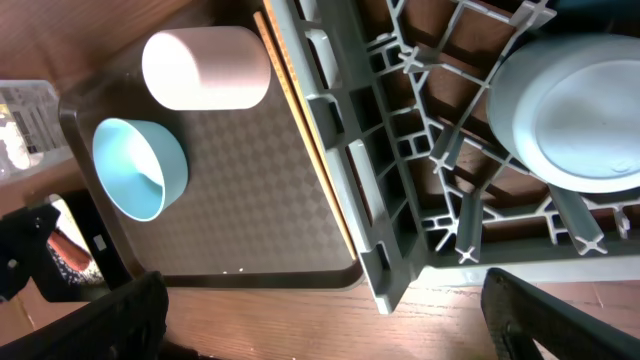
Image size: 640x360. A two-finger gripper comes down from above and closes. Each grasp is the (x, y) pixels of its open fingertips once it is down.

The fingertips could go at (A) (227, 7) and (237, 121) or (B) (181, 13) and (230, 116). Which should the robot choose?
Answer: B

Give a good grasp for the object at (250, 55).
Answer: [[194, 12], [210, 120]]

